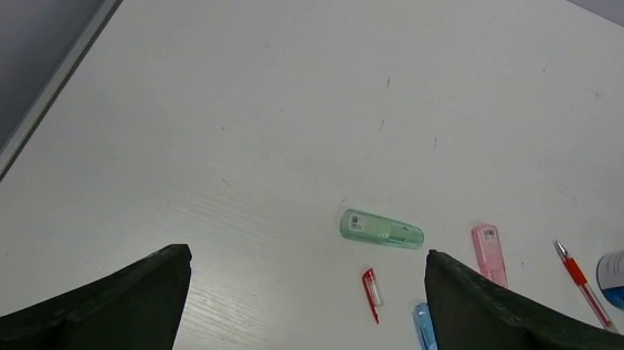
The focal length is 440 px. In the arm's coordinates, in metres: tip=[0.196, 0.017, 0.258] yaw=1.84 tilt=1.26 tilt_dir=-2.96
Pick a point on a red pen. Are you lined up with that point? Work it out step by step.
Red pen: at (579, 277)
Where the gripper would land, going straight down: (246, 327)
Gap right in the picture ≈ 0.347 m
Gap up in the picture ≈ 0.060 m
Picture right, in the arm's axes = (cos(yaw), sin(yaw)) = (cos(1.84), sin(1.84)) = (-0.266, 0.964)
Picture up, in the arm's axes = (-sin(yaw), cos(yaw)) = (-0.964, -0.266)
Move = gap right · picture right + gap up · picture up = 0.347 · (-0.266, 0.964) + 0.060 · (-0.964, -0.266) = (-0.150, 0.319) m
New position = tip + move = (0.196, 0.017) + (-0.150, 0.319) = (0.046, 0.336) m
Distance to move = √((-0.150)² + 0.319²) = 0.353 m
Lined up (within 0.02 m)? 0.353 ≥ 0.02, so no
